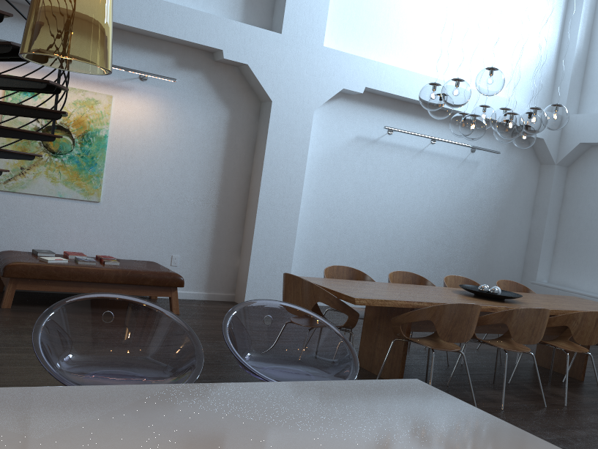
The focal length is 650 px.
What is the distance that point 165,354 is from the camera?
7.20 ft

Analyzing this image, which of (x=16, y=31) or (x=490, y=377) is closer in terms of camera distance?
(x=490, y=377)

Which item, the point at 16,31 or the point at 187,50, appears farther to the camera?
the point at 187,50

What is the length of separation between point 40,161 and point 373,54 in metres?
4.57

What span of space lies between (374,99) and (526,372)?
425cm

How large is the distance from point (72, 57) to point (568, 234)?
10.6 metres

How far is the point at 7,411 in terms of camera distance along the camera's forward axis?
1463 millimetres

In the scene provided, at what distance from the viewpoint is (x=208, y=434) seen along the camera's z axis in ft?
4.90

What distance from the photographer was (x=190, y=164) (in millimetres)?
7829

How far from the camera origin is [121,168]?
7.43 m

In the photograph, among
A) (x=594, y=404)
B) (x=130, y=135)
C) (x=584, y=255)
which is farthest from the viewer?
(x=584, y=255)

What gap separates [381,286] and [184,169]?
3.12 metres

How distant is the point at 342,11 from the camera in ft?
28.3

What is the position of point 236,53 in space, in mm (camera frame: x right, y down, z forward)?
(-736, -1999, 7647)

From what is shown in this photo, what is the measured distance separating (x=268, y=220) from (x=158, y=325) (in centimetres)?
586

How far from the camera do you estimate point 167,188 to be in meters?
7.72

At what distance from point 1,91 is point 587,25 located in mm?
8772

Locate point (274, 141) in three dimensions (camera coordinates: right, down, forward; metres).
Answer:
(-0.30, -1.02, 8.02)

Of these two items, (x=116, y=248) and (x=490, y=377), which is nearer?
(x=490, y=377)

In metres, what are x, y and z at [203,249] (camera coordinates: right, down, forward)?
(-1.18, 0.31, 8.03)

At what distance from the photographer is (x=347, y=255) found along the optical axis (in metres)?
9.09

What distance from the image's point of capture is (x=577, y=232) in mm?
10380

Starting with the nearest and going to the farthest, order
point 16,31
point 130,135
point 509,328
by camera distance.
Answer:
point 509,328 < point 16,31 < point 130,135
